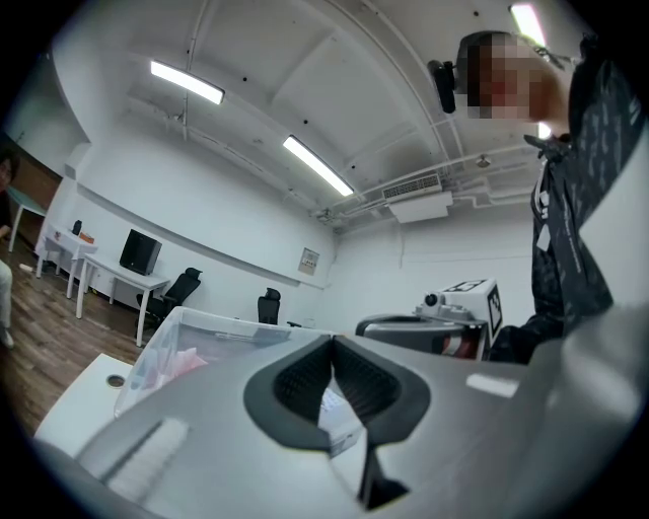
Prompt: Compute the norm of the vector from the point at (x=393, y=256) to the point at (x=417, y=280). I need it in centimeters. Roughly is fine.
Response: 63

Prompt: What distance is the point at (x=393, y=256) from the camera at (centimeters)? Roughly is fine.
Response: 269

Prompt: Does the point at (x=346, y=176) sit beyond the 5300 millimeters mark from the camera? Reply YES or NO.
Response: NO

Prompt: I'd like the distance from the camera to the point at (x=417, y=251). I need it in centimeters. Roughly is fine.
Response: 240

